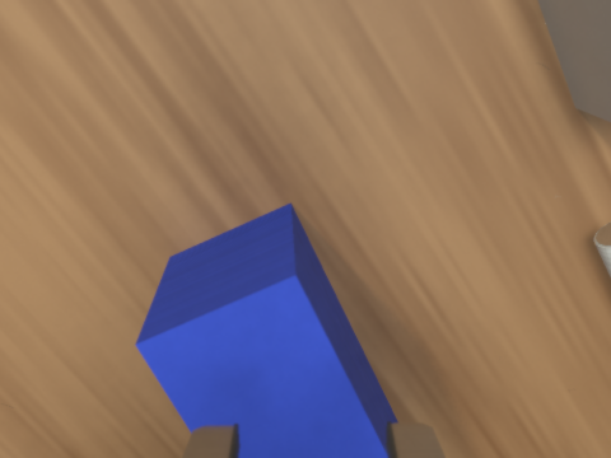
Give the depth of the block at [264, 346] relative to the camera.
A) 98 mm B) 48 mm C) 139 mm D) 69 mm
C
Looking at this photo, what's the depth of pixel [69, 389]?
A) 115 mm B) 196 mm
B
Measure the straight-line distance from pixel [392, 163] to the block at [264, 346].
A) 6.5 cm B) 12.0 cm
A
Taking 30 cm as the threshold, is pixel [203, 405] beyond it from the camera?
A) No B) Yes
A
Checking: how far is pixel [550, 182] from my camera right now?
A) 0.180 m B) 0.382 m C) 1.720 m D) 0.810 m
A
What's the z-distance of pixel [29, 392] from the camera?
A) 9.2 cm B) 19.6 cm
B
